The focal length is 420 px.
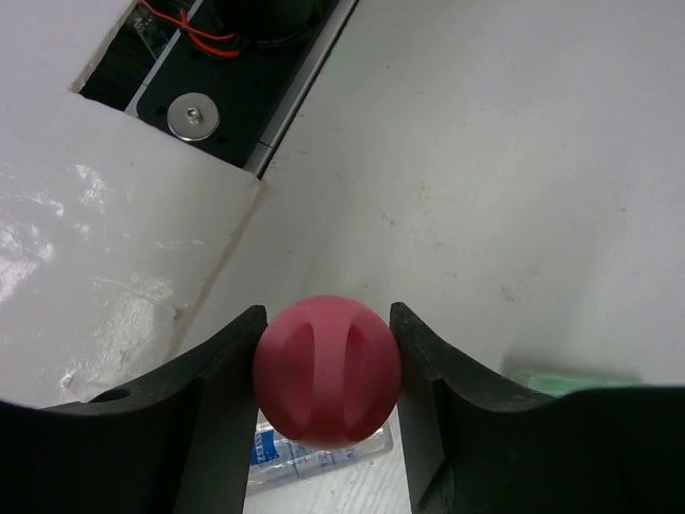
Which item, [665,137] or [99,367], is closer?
[99,367]

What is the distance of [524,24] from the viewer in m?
0.281

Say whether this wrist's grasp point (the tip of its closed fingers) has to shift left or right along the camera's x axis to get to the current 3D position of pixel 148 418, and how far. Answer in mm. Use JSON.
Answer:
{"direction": "left", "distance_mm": 22}

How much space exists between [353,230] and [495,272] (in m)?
0.087

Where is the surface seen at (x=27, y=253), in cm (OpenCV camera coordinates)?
(-17.4, -0.4, 23.0)

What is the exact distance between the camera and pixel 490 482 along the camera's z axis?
56mm

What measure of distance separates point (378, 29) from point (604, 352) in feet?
0.801

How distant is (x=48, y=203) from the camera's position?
23.5 cm

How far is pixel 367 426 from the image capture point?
11.2 centimetres

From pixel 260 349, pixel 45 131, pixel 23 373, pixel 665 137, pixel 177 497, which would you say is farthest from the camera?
pixel 665 137

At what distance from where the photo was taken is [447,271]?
248 millimetres

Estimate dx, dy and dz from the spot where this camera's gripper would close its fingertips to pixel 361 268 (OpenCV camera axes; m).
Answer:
(0.015, -0.014, 0.096)

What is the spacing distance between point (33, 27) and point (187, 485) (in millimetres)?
302

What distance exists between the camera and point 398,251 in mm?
248

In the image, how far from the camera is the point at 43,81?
9.76 inches

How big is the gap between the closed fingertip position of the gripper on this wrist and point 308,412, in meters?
0.046

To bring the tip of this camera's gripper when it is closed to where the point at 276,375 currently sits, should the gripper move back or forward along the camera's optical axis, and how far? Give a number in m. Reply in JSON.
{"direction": "back", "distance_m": 0.037}

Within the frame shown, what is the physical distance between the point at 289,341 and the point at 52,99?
0.237m

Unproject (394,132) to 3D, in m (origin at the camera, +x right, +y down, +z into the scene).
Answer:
(0.031, -0.079, 0.261)

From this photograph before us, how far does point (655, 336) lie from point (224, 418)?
0.267m

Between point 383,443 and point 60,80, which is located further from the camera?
point 60,80

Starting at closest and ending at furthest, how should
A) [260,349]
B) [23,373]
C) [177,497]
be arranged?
[177,497], [260,349], [23,373]

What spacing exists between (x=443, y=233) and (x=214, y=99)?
0.520ft

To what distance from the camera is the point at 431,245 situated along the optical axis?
250 millimetres

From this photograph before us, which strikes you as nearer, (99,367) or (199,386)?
(199,386)

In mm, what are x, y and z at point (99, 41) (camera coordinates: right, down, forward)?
(-150, -134, 255)

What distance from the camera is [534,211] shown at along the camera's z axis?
0.849ft
